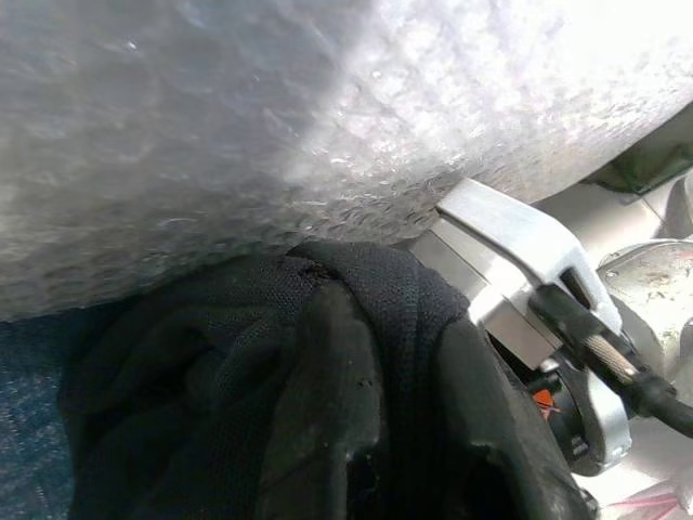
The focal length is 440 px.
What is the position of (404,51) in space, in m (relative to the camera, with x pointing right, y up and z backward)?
(0.010, 0.038, -0.081)

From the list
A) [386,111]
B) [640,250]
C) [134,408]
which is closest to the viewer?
[386,111]

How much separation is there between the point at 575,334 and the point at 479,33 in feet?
0.209

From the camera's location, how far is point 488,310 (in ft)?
0.333

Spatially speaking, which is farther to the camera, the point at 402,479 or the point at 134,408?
the point at 134,408

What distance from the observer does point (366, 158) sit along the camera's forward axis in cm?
10.3

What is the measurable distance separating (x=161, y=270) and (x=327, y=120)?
59 millimetres

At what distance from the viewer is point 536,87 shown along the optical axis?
112 mm

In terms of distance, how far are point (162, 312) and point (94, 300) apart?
21 mm

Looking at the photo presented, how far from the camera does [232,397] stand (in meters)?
0.095

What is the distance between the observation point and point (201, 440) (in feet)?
0.294

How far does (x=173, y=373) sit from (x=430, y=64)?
0.337ft

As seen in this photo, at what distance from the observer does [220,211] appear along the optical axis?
97 mm

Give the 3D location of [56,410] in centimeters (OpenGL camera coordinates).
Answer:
(-9.0, -4.6, -13.5)

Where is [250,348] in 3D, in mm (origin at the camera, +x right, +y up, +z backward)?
(-22, -20, -98)

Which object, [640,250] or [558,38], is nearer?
[558,38]

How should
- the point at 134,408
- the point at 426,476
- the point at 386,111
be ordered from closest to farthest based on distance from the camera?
the point at 426,476
the point at 386,111
the point at 134,408

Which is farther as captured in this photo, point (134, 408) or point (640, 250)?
point (640, 250)

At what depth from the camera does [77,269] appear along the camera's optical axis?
97mm

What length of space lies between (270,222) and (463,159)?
5.3 cm

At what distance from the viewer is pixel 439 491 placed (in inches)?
2.51

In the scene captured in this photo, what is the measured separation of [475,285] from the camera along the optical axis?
10.2cm

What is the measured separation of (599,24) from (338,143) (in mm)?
68
